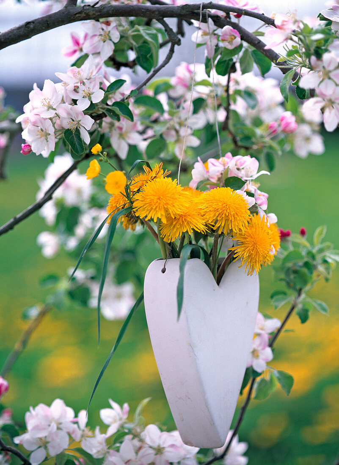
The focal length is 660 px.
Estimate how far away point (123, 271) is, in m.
0.97
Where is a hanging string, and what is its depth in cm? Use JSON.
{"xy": [191, 91], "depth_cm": 59.7}
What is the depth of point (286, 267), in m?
0.72
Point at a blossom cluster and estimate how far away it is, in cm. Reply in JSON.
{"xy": [262, 343], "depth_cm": 67.5}
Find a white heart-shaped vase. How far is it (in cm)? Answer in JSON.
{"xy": [201, 343], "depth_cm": 53.4}
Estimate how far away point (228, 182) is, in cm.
59.5
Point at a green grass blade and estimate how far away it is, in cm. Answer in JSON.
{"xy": [106, 258], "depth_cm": 49.3}
